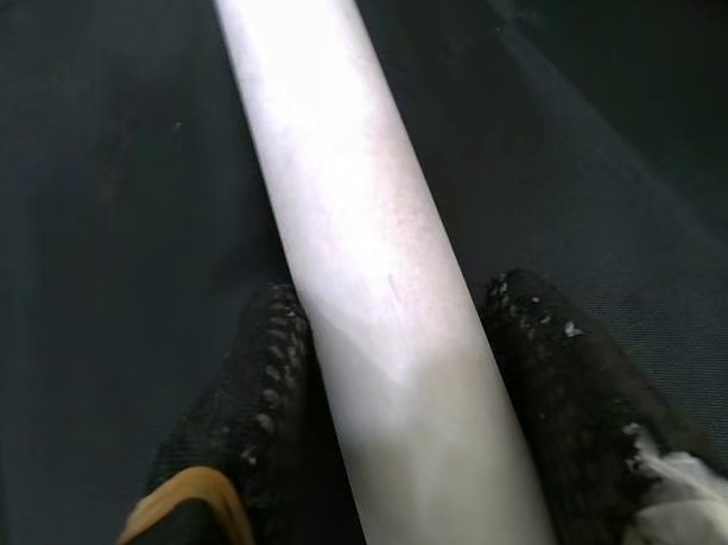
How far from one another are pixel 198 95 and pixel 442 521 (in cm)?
12.9

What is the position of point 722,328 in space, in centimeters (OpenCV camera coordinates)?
(7.5, 1.2, 10.0)

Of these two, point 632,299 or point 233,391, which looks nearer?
point 233,391

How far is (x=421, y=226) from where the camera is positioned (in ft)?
0.314

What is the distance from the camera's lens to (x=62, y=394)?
0.395 ft

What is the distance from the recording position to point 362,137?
101 millimetres

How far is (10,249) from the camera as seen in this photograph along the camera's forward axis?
139 millimetres

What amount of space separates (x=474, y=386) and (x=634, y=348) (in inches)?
1.64

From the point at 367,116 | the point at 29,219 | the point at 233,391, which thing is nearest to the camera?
the point at 233,391

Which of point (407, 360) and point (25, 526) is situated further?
point (25, 526)

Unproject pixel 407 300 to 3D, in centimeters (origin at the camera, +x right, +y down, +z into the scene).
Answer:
(0.8, 0.5, 8.6)

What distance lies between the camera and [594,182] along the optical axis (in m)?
0.117

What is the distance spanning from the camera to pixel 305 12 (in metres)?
0.111

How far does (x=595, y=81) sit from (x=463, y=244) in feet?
0.193

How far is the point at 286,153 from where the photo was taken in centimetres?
10.3

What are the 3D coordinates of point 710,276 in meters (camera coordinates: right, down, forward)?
(0.075, 0.001, 0.104)

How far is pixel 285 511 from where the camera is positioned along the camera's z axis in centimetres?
6.4

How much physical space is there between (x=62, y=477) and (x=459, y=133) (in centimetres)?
12.9

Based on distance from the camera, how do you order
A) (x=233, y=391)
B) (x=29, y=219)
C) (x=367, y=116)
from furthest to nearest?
1. (x=29, y=219)
2. (x=367, y=116)
3. (x=233, y=391)

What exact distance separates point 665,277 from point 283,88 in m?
0.094

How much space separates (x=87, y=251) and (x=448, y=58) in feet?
0.379

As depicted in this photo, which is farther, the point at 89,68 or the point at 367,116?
the point at 89,68

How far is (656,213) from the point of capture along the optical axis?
11.1 cm
